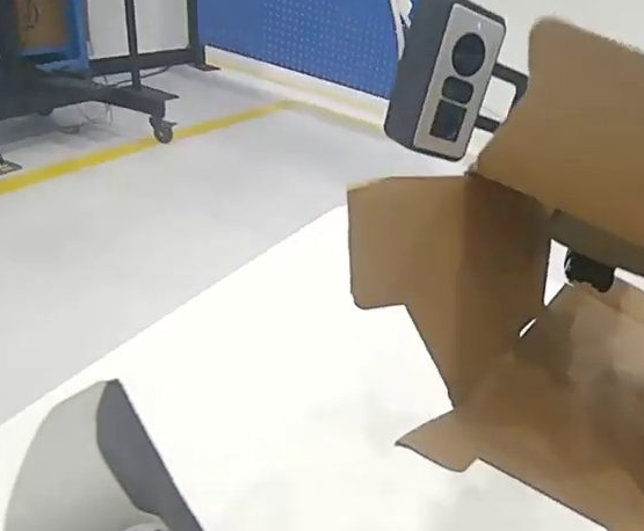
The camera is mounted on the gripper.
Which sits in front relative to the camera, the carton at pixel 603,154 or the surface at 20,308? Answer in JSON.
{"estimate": "carton at pixel 603,154"}

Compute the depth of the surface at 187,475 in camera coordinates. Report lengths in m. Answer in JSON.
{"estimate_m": 0.368}

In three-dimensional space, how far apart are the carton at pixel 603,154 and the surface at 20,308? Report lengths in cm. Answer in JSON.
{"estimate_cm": 166.0}

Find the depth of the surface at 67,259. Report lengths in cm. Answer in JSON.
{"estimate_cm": 179.0}

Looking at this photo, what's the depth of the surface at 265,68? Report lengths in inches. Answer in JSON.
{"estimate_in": 147.1}

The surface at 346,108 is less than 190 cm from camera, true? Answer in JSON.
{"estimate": false}

